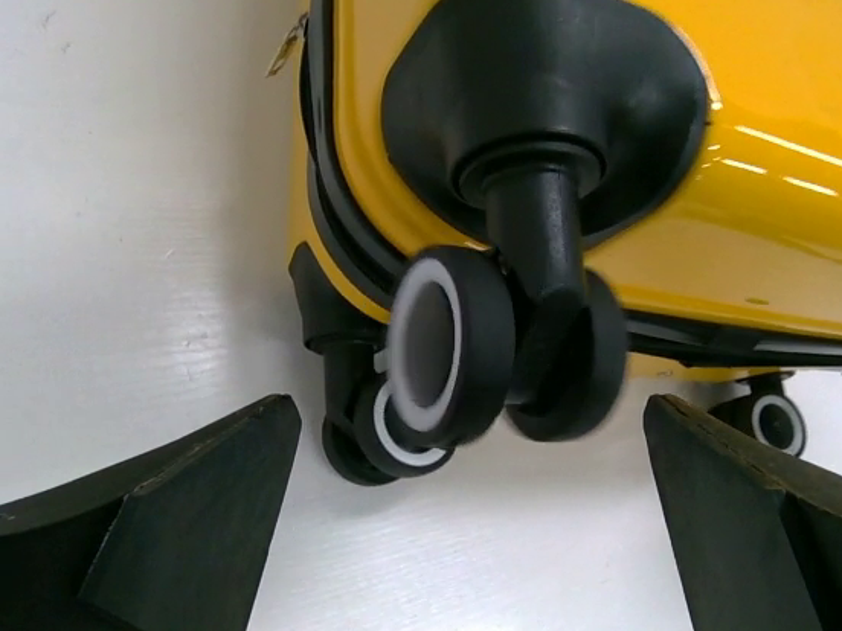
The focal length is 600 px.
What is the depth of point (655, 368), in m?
0.351
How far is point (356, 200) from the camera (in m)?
0.202
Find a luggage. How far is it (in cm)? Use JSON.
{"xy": [693, 171], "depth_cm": 17.1}
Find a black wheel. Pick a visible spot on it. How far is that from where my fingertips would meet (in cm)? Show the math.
Where the fingertips would meet: at (468, 405), depth ≈ 14.9 cm
Black wheel: at (574, 401), depth ≈ 15.8 cm
Forward = object depth − fingertip depth = 15.8 − 14.9 = 0.9 cm
Right of the fingertips ≈ 2.8 cm
Down from the fingertips ≈ 0.0 cm
Distance = √(forward² + right² + down²) = √(0.9² + 2.8² + 0.0²) = 2.9 cm
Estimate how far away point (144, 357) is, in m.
0.277
